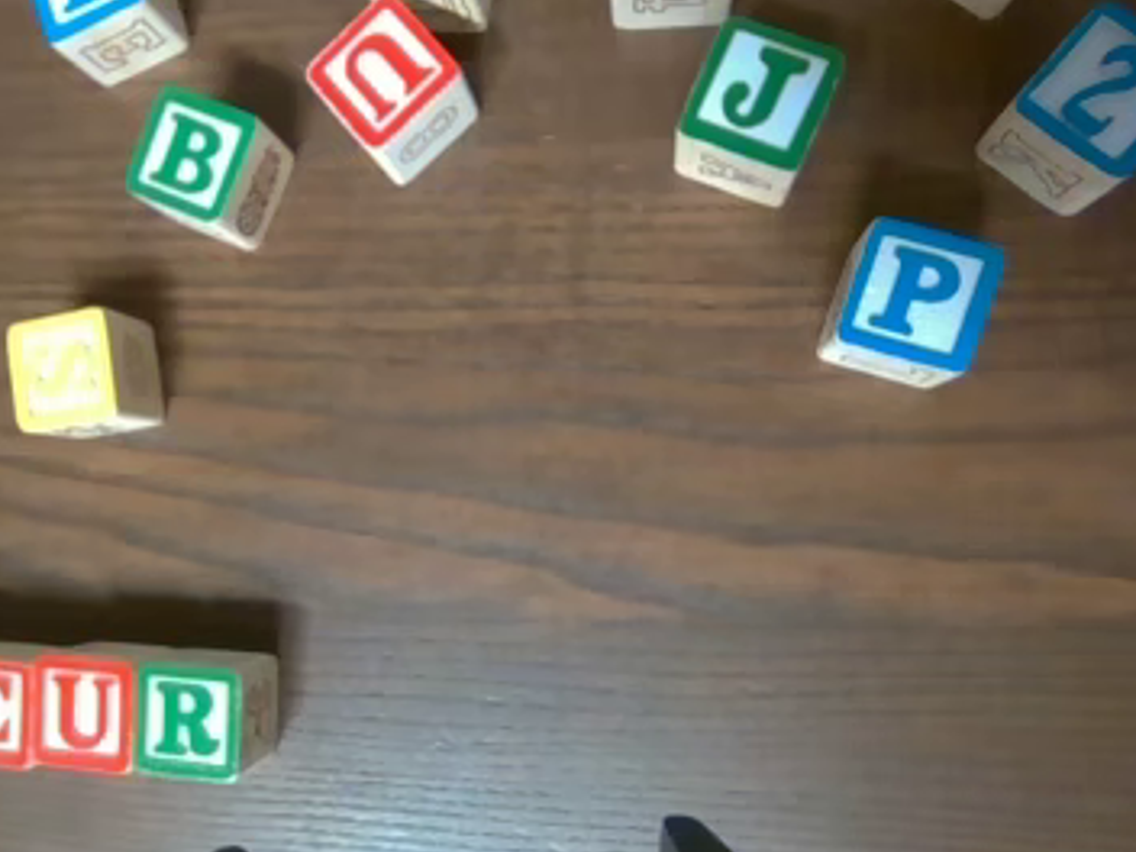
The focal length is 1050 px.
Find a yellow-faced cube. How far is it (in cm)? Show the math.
Pixel: (88, 375)
Edges: (15, 382), (156, 365)
Span in pixels = sqrt((156 - 15)^2 + (382 - 365)^2) = 142 px
Physical span: about 3.8 cm
Distance from the camera = focal length * physical span / span in pixels = 1050 * 3.8 / 142 = 28.1 cm
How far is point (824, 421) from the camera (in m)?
0.270
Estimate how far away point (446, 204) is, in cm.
29.0
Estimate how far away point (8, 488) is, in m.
0.321
